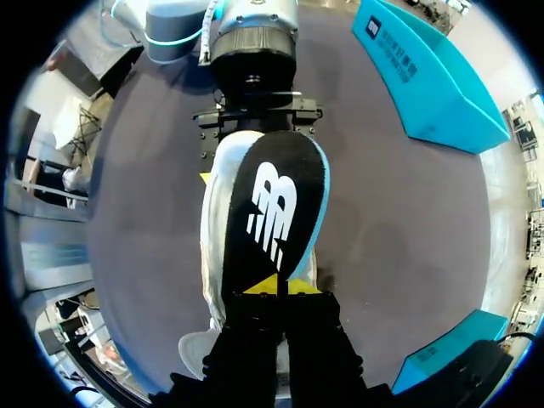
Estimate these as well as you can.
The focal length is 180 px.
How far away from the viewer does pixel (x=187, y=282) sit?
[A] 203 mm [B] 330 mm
A
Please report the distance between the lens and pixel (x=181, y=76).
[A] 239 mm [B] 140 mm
A
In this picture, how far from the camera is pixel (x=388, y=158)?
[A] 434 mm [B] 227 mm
B
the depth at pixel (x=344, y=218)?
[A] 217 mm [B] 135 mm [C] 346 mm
A
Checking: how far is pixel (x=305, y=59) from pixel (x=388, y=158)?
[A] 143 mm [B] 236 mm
B
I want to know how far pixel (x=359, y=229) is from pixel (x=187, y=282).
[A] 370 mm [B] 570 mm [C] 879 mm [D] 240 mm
D
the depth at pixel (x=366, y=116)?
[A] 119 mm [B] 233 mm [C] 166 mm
B
